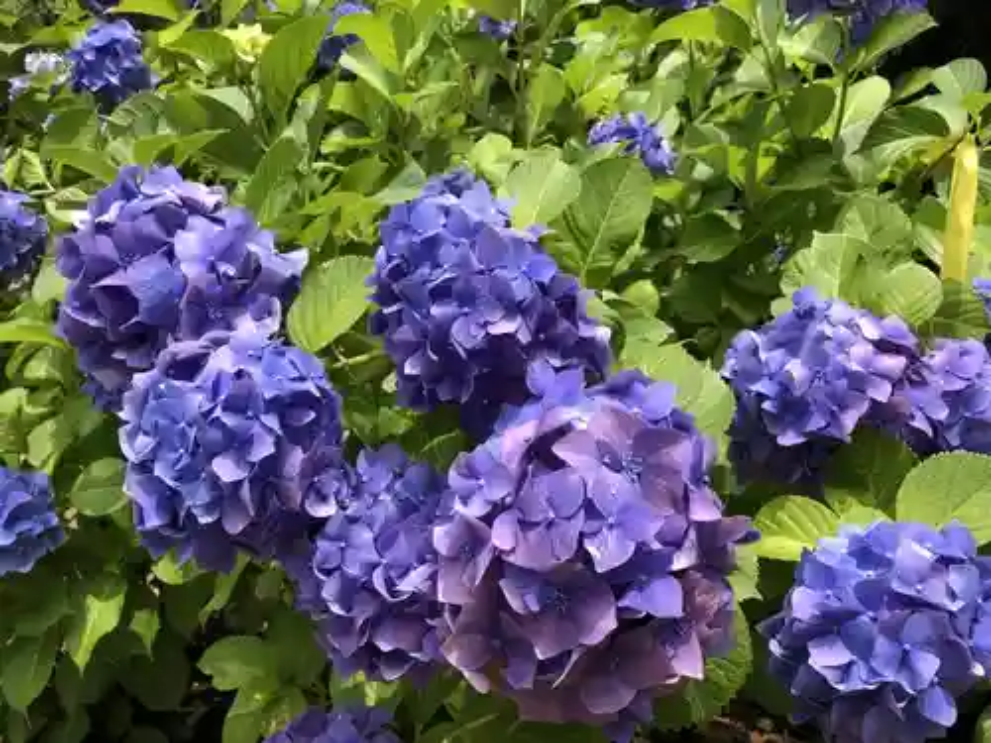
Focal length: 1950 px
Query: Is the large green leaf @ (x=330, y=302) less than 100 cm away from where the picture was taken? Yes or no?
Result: no
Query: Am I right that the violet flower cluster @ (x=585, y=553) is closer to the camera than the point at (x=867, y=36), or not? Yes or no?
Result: yes
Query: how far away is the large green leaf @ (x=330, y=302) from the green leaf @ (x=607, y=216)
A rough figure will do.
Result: Best guess: 21 cm.
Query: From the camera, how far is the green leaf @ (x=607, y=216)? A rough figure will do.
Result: 135 cm.
